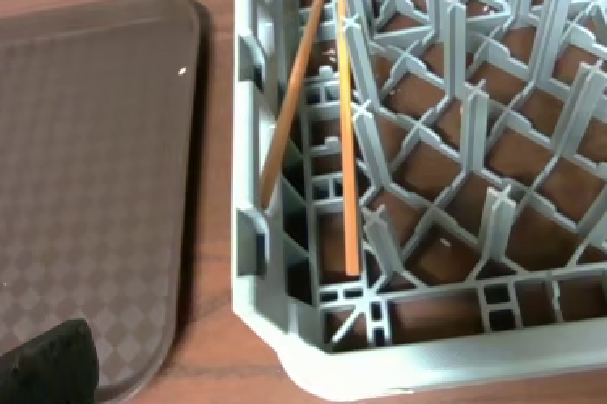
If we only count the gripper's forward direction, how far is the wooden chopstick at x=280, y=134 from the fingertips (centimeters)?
17.9
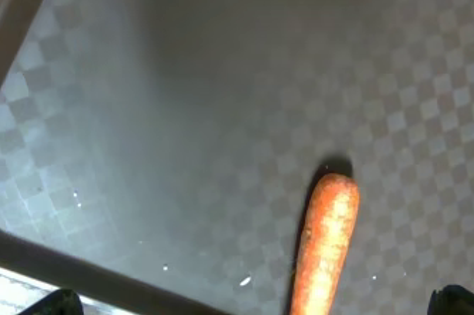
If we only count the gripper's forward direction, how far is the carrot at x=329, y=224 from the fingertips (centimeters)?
14.9
